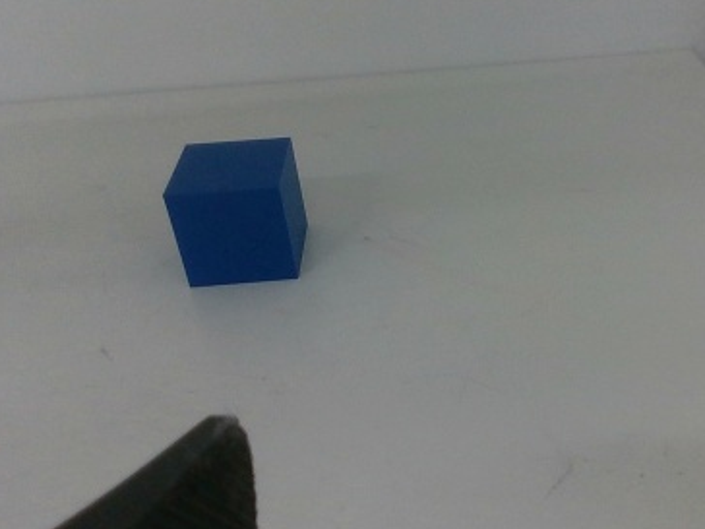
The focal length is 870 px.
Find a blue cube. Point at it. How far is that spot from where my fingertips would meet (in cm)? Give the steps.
Where the fingertips would meet: pixel (513, 482), depth ≈ 11.9 cm
Blue cube: pixel (237, 214), depth ≈ 39.3 cm
Ahead = object depth - fingertip depth = 39.3 - 11.9 = 27.4 cm
Right of the fingertips ≈ -10.7 cm
Down from the fingertips ≈ -4.7 cm
Straight-line distance = √(ahead² + right² + down²) = √(27.4² + (-10.7)² + (-4.7)²) = 29.8 cm
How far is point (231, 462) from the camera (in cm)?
10.6
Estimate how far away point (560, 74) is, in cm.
61.4
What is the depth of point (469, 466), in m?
0.310
